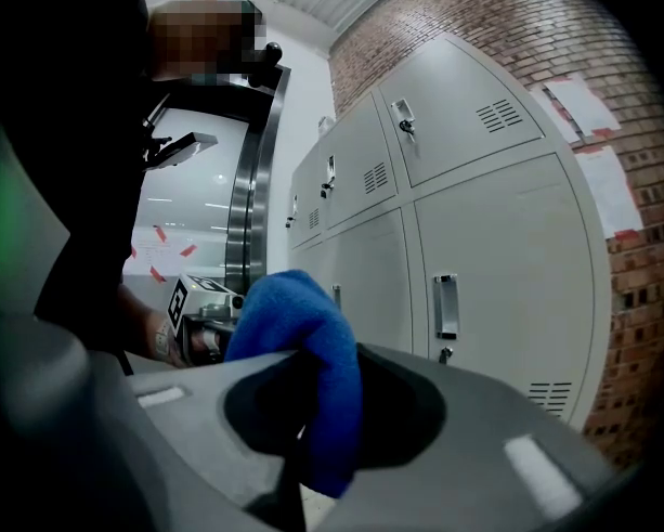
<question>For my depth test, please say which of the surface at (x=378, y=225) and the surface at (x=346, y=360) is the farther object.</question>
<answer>the surface at (x=378, y=225)</answer>
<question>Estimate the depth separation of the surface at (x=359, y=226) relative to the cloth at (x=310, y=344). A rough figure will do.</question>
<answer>approximately 0.32m</answer>
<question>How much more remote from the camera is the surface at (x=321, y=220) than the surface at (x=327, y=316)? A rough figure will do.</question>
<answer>approximately 0.46m</answer>
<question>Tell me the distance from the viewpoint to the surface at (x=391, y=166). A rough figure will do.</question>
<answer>approximately 0.32m</answer>
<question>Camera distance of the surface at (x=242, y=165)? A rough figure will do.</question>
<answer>approximately 0.84m</answer>
